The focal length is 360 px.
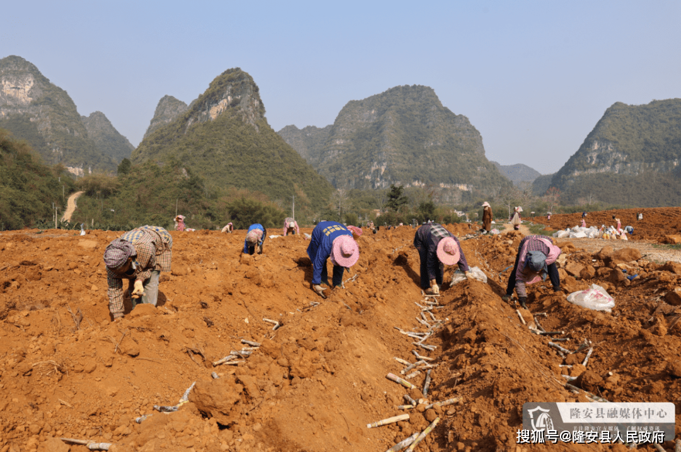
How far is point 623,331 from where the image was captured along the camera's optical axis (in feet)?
14.4

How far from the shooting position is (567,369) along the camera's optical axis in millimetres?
4086

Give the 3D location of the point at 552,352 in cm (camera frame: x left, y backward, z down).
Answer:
(-269, -455, 160)

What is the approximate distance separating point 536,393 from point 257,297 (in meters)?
4.18

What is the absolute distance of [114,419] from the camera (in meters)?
2.87

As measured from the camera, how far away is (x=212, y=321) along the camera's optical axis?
464cm

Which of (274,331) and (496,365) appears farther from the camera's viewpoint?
(274,331)

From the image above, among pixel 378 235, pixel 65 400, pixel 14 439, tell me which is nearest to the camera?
pixel 14 439

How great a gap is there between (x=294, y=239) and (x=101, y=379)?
882cm

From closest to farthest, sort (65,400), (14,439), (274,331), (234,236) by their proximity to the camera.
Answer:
(14,439), (65,400), (274,331), (234,236)

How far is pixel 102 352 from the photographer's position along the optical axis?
3354 millimetres

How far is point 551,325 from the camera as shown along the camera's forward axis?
17.8 feet

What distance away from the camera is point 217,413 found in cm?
279

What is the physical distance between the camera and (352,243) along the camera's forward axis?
18.4 feet

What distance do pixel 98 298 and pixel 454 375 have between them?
16.0 ft

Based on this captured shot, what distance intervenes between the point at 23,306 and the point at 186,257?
350cm

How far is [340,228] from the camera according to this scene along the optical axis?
6.18 meters

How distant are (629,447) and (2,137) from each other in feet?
169

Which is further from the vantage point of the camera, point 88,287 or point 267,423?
point 88,287

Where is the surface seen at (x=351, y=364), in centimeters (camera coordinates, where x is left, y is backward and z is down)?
(-11, -367, 142)

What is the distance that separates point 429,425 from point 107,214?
4537 cm

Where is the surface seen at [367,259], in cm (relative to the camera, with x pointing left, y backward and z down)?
(-70, -936, 87)

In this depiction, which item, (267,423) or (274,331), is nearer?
(267,423)
